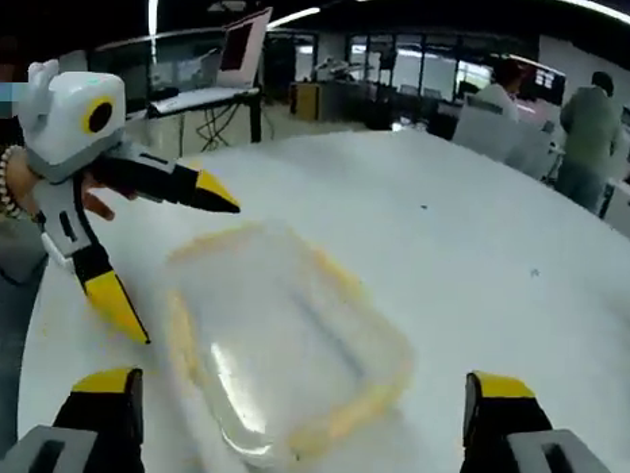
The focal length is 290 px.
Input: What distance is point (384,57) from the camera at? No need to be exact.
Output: Maybe 4.5 meters.
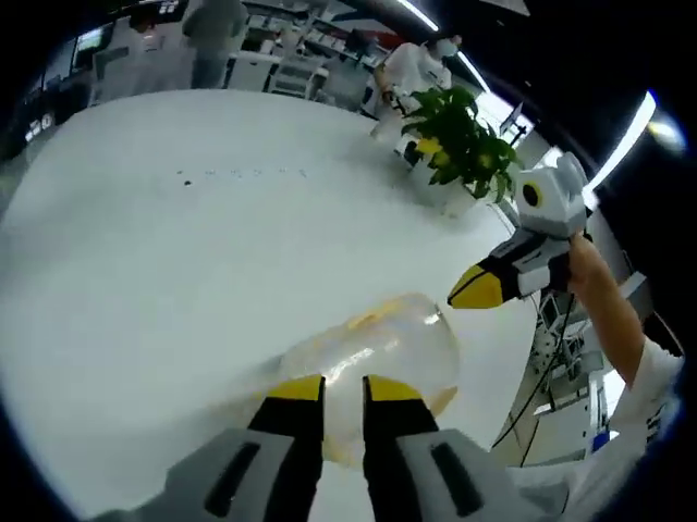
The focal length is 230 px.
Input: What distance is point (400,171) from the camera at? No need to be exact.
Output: Maybe 0.7 meters.
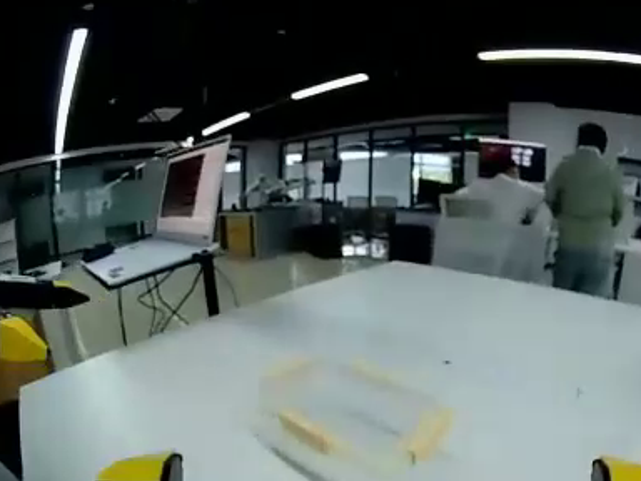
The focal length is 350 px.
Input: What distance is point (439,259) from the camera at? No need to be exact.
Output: Maybe 1.4 meters.
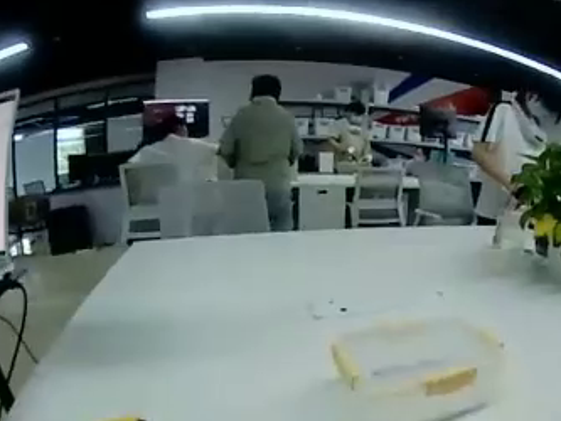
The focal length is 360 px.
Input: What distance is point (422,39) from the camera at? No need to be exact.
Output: Maybe 5.1 meters.
